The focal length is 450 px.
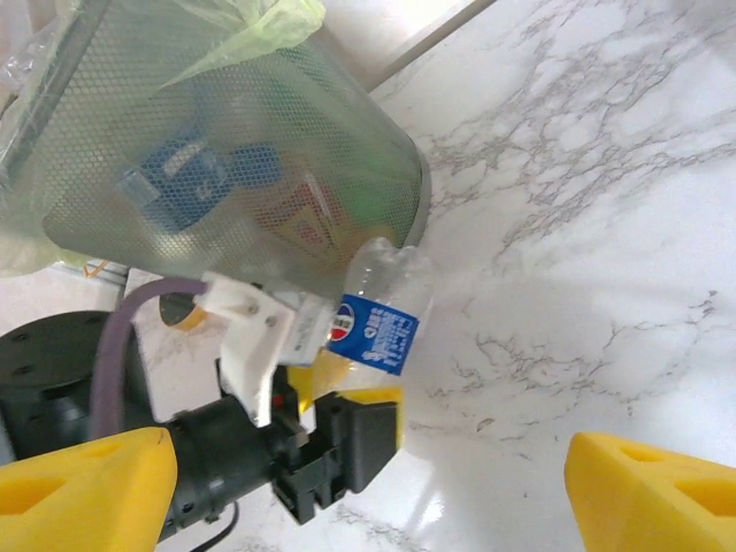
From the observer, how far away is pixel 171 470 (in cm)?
9.5

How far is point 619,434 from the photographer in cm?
25.8

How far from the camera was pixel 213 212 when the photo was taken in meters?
0.280

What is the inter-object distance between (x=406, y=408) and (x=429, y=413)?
0.022 meters

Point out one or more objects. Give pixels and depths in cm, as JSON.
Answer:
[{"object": "bin", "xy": [230, 150], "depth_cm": 26.4}]

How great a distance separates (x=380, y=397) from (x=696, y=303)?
0.190 meters

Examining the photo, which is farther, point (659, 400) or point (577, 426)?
point (577, 426)

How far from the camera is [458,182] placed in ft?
1.309

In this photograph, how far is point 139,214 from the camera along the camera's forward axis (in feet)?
0.852

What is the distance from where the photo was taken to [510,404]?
0.999ft

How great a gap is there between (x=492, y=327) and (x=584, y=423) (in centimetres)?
8.9

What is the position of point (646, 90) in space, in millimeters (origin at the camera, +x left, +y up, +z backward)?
(-195, 133, -314)

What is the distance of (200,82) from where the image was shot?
9.40 inches

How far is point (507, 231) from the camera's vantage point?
35.0 centimetres

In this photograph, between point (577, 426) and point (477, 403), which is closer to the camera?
point (577, 426)

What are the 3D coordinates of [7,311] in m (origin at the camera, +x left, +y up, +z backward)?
(0.611, -0.053, -0.760)

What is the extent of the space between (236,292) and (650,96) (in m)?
0.306

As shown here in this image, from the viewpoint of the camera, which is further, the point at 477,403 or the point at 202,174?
the point at 477,403
